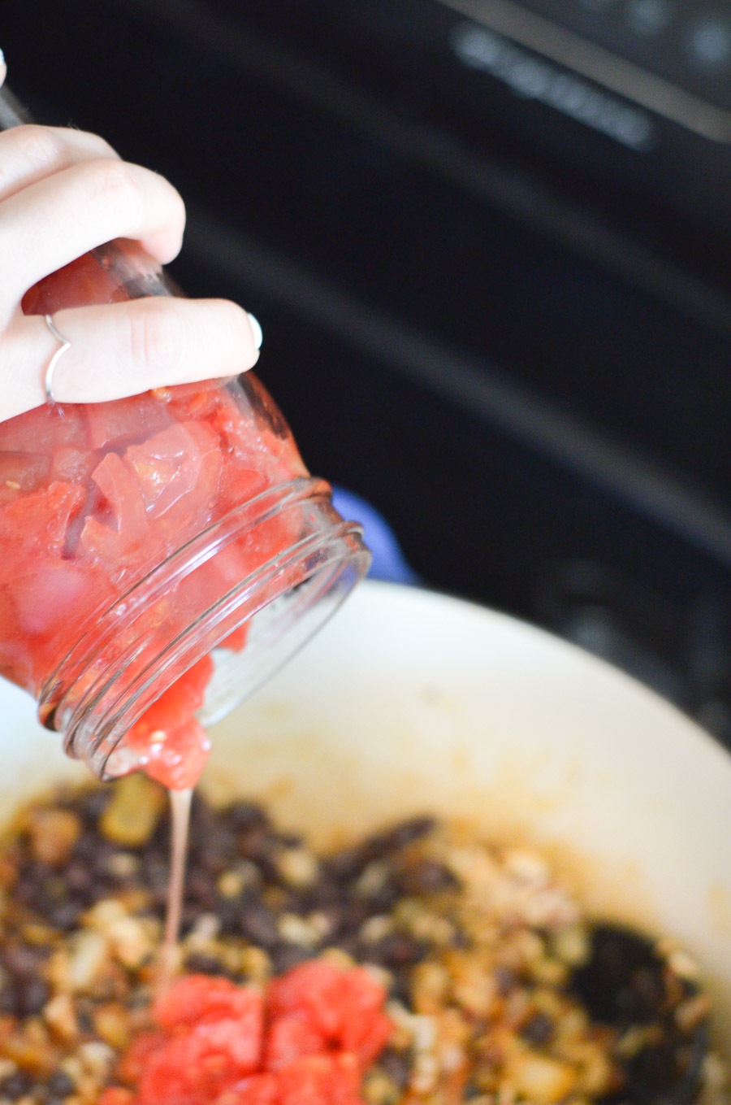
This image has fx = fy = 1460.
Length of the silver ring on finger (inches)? 0.7 in
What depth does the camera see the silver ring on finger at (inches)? 11.6 in
